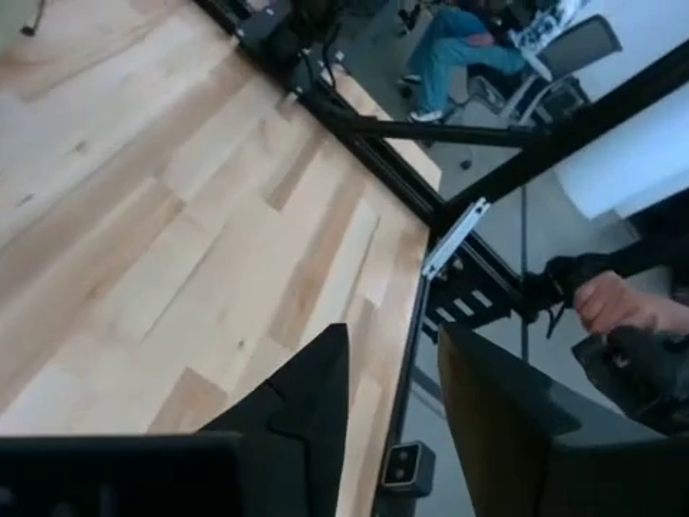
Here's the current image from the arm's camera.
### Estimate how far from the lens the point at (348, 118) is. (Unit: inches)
28.3 in.

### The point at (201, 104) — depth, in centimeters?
55.8 cm.

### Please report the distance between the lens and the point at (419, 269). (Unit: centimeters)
71.7 cm.

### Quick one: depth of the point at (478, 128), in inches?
26.6 in.

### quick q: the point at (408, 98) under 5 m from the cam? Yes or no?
Yes.

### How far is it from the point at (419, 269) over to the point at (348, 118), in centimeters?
25.7 cm.

